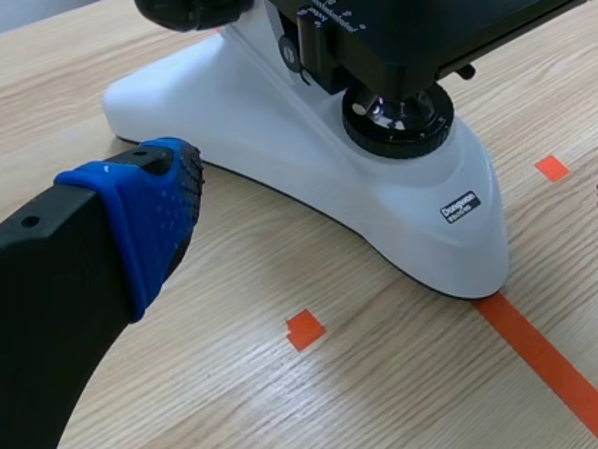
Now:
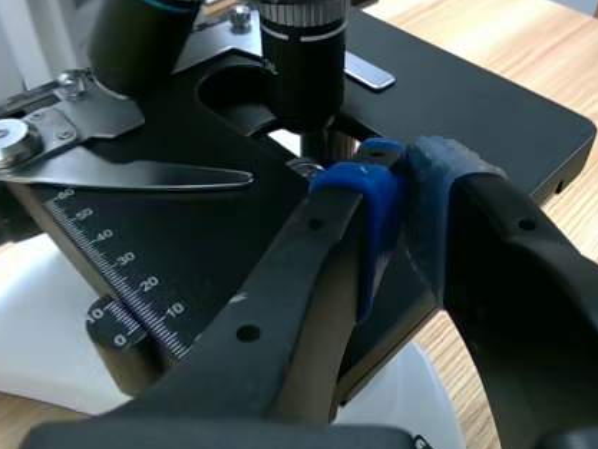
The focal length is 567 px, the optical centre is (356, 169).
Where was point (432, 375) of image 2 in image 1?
[487, 156]
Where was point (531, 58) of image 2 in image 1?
out of view
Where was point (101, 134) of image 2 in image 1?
out of view
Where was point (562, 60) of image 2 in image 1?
out of view
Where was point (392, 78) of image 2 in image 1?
out of view
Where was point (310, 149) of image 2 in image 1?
out of view
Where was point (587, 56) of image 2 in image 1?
out of view
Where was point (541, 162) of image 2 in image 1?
out of view
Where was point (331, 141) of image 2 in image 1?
out of view
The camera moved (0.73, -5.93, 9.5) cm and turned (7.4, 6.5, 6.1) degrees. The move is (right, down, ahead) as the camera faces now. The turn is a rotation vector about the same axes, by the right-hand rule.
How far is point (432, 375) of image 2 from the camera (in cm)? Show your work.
Same point in image 1: (487, 156)
Lens distortion: small
Corrected for the turn = (487, 156) rotated by (-7.4, -6.5, -6.1) degrees = (423, 219)
Disparity in y = 219 - 375 = -156 px
Pixels from centre = 219 - 169 = 50 px
Depth = (focal length * move down - pixels from centre * move ahead) / disparity = (567 * (-5.93) - 50 * 9.5) / (-156) = (-3362.31 - 475) / (-156) = -3837.31 / (-156) = 24.6 cm
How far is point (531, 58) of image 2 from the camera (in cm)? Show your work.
Same point in image 1: out of view, so can't triangulate
Depth ≈ 55.8 cm
